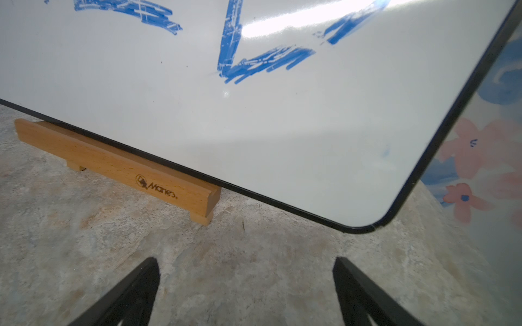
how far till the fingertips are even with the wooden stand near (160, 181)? It's 54 millimeters.
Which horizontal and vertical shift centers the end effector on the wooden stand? Needs 68 millimeters left and 15 millimeters up to point at the wooden stand.
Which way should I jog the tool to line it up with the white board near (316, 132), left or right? The answer is right.
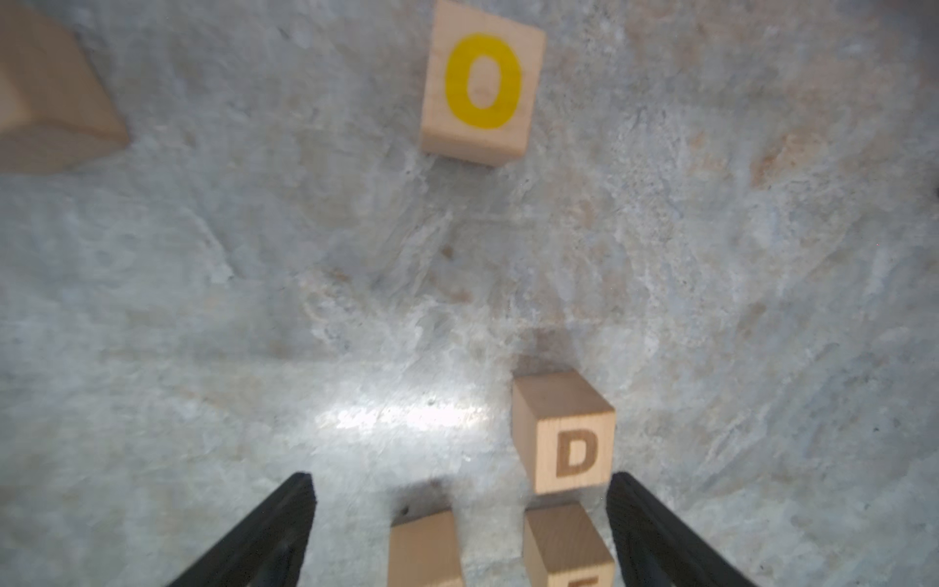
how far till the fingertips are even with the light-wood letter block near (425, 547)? It's 17 millimeters.
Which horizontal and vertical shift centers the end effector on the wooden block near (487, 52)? Needs 6 millimeters right and 103 millimeters up to point at the wooden block near (487, 52).
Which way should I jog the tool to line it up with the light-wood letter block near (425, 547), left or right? The answer is left.
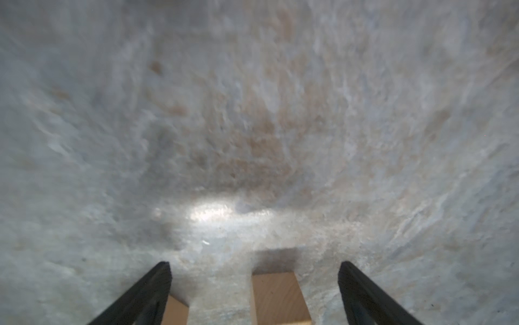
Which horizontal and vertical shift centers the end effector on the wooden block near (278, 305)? Needs 13 millimeters right and 26 millimeters down to point at the wooden block near (278, 305).
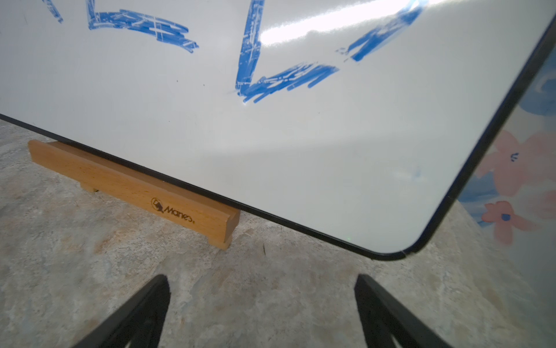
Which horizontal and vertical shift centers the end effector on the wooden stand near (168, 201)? Needs 71 millimeters left and 9 millimeters up to point at the wooden stand.
